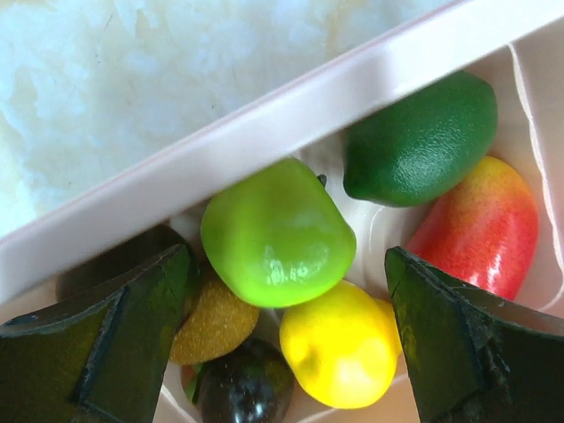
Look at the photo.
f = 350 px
**For this image, is the camera closer to point <526, 210> or not, when compared with point <492, 313>?**
no

**the depth at point <348, 39>?**
about 7.9 inches

**What is the Euclidean distance between point <526, 210> and point <492, 313>?**
about 5.4 inches

**Which is farther out, point <178, 48> or point <283, 256>?**
point <178, 48>

**Estimate how far point <178, 48> lies from point <283, 256> in the physical scene.**
about 5.3 inches

**How far is point <147, 180> from where the picture was taken?**
about 4.0 inches

**Report the point-to-point distance between point <211, 232> and point <348, 39>.**
about 5.4 inches

**Give me the range from the camera to point <211, 232>.**
about 6.3 inches

